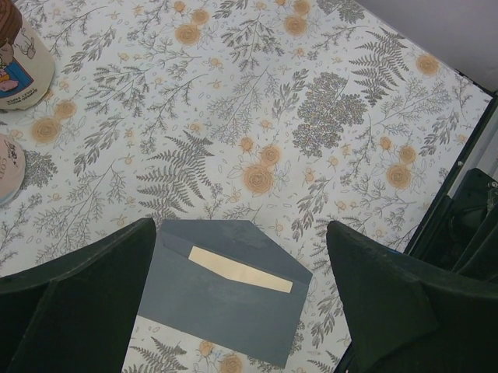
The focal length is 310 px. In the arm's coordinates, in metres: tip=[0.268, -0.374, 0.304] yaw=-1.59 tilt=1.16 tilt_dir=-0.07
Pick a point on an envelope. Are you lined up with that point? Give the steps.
Envelope: pixel (223, 285)
Where the gripper would land if lowered straight down: (216, 257)
Error right in the picture ~ 0.011 m
Error up in the picture ~ -0.037 m
Picture right, in the arm's axes = (cos(yaw), sin(yaw)) = (cos(-1.59), sin(-1.59)) = (-0.019, -1.000)
Picture up, in the arm's axes = (-sin(yaw), cos(yaw)) = (1.000, -0.019)
Move = error right * picture right + error up * picture up = 0.011 * (-0.019, -1.000) + (-0.037) * (1.000, -0.019) = (-0.037, -0.010) m
New position = tip + move = (0.268, -0.374) + (-0.037, -0.010) = (0.231, -0.384) m
Length of the move = sqrt((-0.037)**2 + (-0.010)**2) = 0.038 m
Lined up (within 0.02 m)? 0.038 >= 0.02, so no
